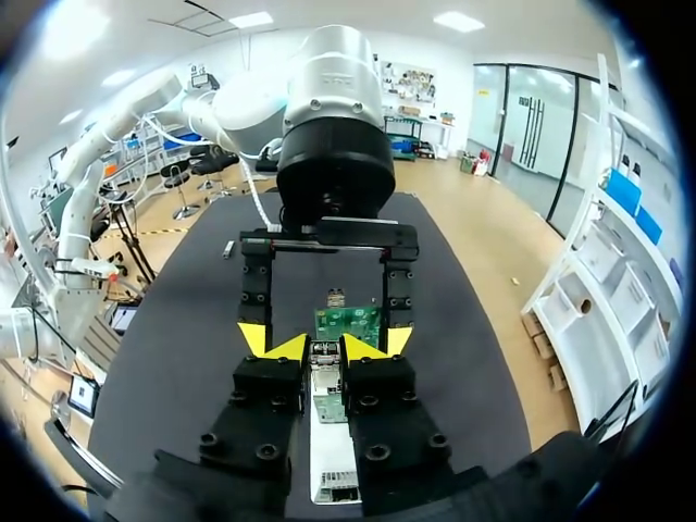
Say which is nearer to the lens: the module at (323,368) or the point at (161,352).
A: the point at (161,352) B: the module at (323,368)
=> B
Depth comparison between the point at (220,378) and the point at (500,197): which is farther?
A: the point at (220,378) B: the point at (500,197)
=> B
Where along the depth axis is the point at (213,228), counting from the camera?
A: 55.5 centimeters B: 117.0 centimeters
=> A
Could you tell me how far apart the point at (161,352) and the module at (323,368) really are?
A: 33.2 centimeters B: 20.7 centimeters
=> A
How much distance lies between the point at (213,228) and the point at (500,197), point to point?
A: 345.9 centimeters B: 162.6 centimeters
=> A
